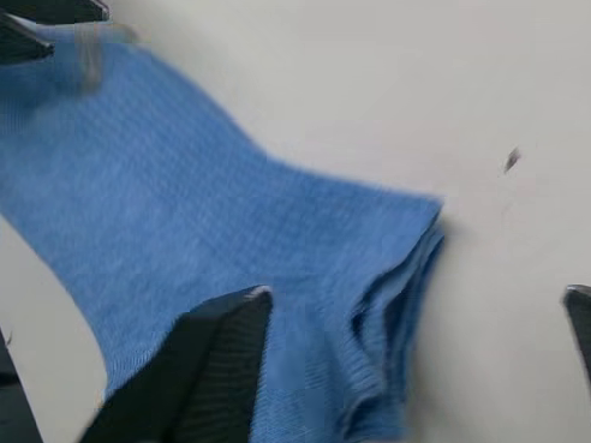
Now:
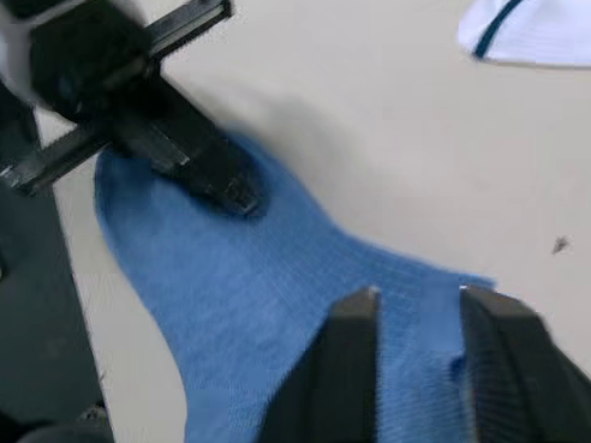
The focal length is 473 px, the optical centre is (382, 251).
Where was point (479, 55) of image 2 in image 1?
out of view
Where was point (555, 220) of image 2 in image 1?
[507, 131]
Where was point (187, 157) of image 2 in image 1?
moved
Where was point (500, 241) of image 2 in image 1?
[447, 158]
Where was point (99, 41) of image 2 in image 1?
out of view
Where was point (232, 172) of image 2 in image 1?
moved
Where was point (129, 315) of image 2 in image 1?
[26, 269]
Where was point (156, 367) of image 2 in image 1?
[66, 327]
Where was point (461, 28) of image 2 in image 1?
out of view
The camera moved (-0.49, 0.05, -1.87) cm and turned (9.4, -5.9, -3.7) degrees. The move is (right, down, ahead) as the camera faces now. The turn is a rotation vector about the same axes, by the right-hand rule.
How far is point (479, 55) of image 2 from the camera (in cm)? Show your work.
Match in image 1: out of view, so can't triangulate
Depth by eye ≈ 23.5 cm
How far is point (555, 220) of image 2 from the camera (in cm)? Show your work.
Match in image 1: (507, 131)
Lens distortion: small
With the camera's turn undone = (507, 131) rotated by (-9.4, 5.9, 3.7) degrees = (562, 218)
Shift in x = 562 − 555 = 7 px, too small to triangulate
Depth by eye ≈ 16.8 cm
